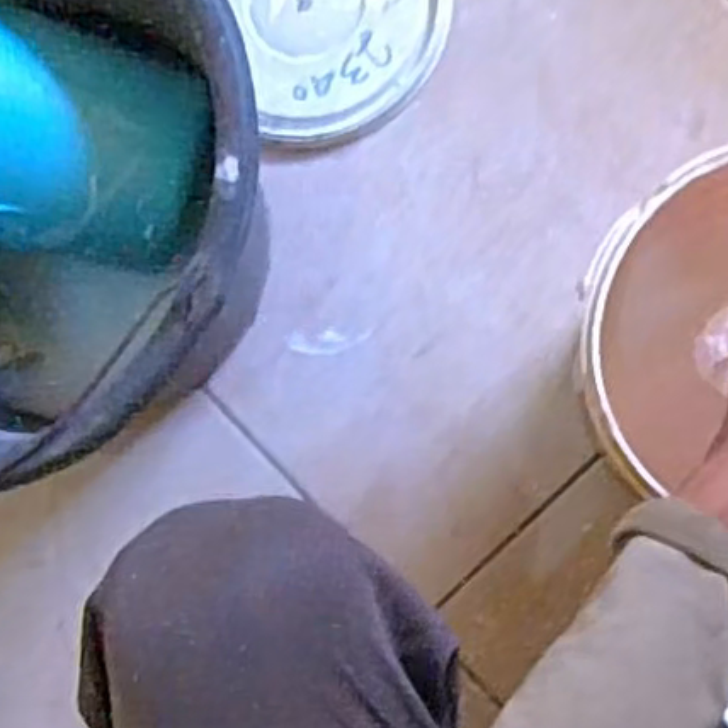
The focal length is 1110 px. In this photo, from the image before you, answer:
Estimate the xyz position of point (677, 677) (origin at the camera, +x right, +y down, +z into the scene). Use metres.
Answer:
(0.107, 0.107, 0.369)

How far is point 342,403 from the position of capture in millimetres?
708

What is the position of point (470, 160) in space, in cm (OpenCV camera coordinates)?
(6.6, -12.4, 70.3)

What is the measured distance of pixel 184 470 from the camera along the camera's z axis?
721mm

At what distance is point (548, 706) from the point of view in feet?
1.175

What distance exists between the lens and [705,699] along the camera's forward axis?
37.3 centimetres

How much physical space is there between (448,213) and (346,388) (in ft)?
0.415

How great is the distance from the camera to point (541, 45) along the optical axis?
709 millimetres

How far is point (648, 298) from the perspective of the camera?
0.633 metres

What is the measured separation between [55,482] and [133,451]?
56mm

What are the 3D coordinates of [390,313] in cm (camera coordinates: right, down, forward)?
(1.7, -3.0, 70.6)

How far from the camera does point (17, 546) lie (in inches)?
28.71

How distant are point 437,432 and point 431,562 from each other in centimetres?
8.1

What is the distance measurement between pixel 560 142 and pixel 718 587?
1.246 ft

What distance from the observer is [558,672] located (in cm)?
36.8

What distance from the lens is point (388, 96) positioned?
2.336 ft

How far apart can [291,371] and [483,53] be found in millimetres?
232

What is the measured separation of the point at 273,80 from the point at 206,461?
0.246 metres
